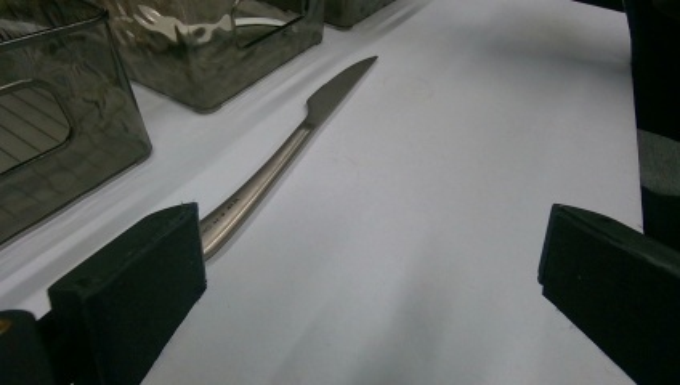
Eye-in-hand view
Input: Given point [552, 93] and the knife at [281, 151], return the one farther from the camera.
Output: Point [552, 93].
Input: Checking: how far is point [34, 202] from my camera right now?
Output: 15.7 centimeters.
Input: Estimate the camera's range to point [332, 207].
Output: 18.7 centimeters.
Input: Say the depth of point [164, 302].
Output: 7.0 centimeters.
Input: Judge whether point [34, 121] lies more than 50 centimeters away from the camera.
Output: Nope.
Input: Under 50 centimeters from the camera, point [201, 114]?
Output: Yep.
